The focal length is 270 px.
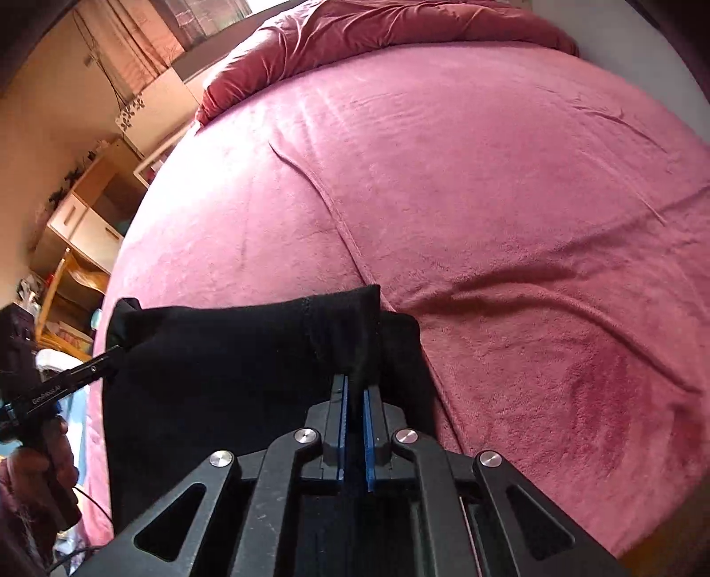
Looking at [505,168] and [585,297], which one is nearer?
[585,297]

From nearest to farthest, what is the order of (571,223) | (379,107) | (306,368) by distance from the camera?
(306,368)
(571,223)
(379,107)

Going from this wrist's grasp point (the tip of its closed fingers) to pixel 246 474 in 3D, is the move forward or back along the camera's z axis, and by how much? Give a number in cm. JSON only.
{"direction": "back", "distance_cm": 6.7}

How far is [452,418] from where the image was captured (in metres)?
0.168

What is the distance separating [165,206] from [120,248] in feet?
0.611

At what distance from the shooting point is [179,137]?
1.104m

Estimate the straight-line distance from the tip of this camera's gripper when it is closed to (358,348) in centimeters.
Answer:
1.8

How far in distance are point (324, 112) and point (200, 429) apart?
45.4 cm

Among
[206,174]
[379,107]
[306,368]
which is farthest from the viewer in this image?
[206,174]

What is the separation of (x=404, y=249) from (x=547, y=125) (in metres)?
0.283

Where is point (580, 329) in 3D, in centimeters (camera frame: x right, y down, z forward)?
(17.9, 1.6, 16.0)

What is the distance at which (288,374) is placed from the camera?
147mm

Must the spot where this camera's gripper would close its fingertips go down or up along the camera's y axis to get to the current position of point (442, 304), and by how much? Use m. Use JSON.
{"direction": "up", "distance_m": 0.040}

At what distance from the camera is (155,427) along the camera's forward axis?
0.161m

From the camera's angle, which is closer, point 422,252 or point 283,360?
point 283,360

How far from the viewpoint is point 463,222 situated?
222mm

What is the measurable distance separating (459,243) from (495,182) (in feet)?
0.303

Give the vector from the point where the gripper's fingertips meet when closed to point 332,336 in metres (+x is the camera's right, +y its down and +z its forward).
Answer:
(-0.011, -0.023, 0.008)

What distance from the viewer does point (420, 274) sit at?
0.214 m

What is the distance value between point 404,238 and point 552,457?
215 mm

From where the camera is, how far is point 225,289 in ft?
0.886

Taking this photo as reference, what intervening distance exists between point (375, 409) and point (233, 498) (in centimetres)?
5.5

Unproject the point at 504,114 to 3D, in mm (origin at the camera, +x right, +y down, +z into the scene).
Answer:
(196, -253, 246)

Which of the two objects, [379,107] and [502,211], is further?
[379,107]

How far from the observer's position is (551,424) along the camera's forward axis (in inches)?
5.62

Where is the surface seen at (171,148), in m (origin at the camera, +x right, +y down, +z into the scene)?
(-1.115, -0.990, 1.179)

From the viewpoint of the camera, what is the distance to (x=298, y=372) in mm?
145
